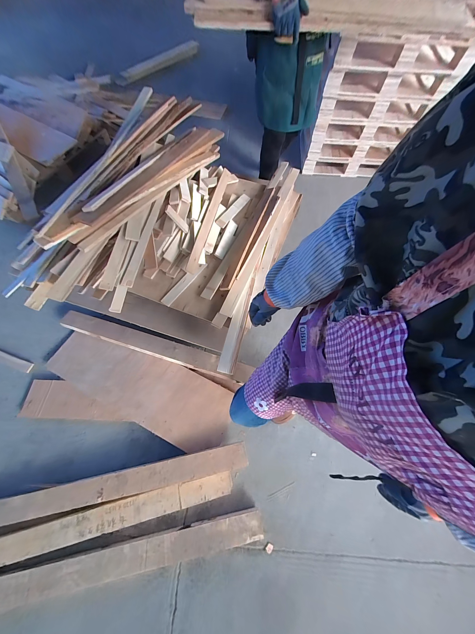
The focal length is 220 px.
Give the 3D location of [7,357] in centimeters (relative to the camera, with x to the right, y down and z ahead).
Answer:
(-128.2, 22.8, 125.1)

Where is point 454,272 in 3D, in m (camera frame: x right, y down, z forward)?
(0.149, -0.030, 0.153)

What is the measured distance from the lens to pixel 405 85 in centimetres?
155.0

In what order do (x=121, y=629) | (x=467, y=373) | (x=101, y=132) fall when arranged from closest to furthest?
(x=467, y=373)
(x=121, y=629)
(x=101, y=132)

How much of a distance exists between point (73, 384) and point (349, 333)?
1372mm

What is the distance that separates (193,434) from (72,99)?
2605 millimetres

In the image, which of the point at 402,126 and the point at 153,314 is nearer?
the point at 153,314

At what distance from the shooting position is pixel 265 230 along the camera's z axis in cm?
119.3

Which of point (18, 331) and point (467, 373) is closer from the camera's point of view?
point (467, 373)

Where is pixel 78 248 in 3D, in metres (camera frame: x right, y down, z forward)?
(-0.616, -0.265, 0.872)

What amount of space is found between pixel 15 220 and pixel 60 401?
126.1 centimetres

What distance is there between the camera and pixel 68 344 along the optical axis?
1.260 m

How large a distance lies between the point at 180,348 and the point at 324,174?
6.273 feet

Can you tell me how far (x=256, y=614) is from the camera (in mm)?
879

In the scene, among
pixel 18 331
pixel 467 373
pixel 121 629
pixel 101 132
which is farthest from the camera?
pixel 101 132

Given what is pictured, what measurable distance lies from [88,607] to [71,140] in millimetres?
2538

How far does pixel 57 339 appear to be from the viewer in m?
1.302

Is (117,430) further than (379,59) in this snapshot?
No

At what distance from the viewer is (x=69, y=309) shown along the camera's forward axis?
135.1cm

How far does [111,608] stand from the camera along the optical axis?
2.900 ft

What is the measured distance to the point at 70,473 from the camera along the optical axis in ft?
3.406

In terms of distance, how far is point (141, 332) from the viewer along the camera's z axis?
124.5 cm

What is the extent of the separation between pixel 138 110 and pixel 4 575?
7.727 feet
